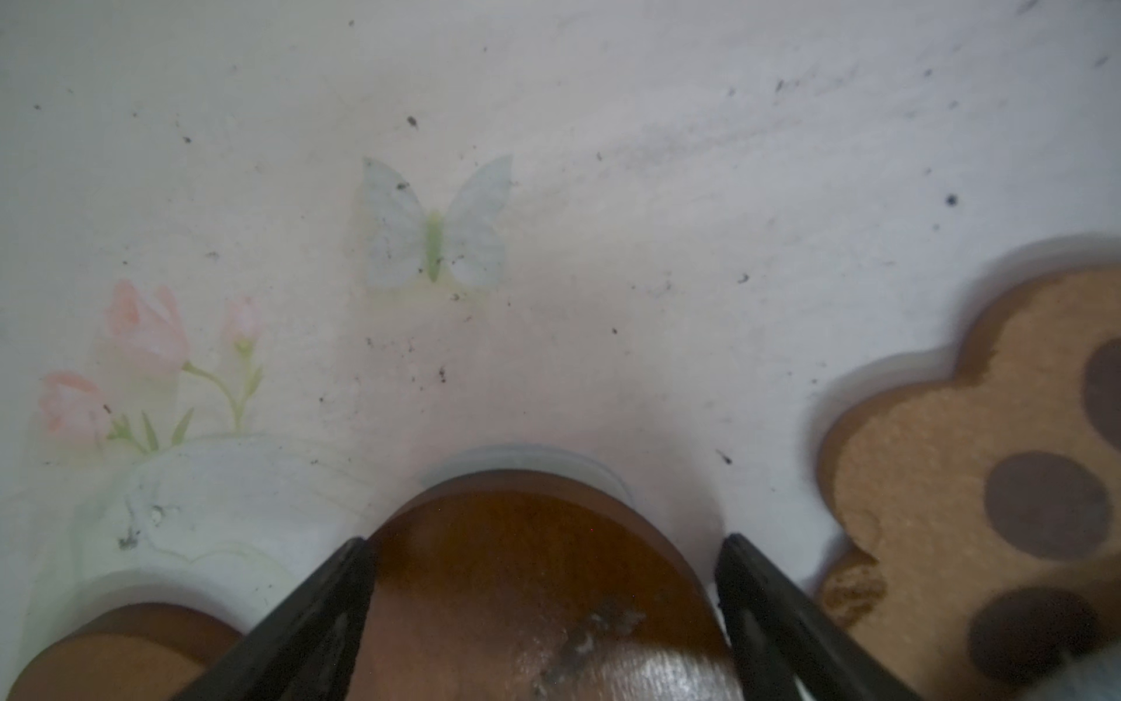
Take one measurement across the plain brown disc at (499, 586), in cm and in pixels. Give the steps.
Physical size ≈ 7.4 cm
Opposite edges: (376, 586), (699, 586)
Size in pixels = 699 − 376 = 323 px
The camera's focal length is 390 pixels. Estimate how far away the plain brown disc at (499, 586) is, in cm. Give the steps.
Depth = focal length × physical size ÷ size in pixels = 390 × 7.4 ÷ 323 = 8.9 cm
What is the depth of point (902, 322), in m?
0.088
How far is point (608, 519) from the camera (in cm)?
8.7
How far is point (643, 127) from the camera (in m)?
0.093
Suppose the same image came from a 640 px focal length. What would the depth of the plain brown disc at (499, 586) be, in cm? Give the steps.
Depth = focal length × physical size ÷ size in pixels = 640 × 7.4 ÷ 323 = 14.7 cm
